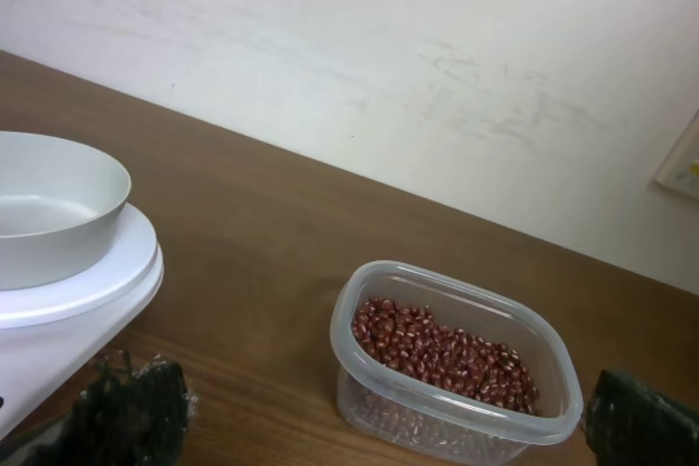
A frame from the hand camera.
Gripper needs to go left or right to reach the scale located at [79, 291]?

left

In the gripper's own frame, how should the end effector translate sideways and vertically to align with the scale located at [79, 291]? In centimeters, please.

Shift 18.6 centimeters to the left and 6.3 centimeters down.

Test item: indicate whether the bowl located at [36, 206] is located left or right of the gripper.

That's left.

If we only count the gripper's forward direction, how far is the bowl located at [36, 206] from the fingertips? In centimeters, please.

Roughly 19.7 centimeters ahead of the tips.

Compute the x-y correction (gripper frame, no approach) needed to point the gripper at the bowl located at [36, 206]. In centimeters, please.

The sideways and vertical offset from the gripper's axis to the bowl located at [36, 206] is 24.9 centimeters to the left and 3.3 centimeters down.

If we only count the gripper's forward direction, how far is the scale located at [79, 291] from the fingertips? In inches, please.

Approx. 5.3 inches.

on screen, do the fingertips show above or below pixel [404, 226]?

In the picture, the fingertips are below pixel [404, 226].

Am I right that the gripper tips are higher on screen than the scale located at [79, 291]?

No.

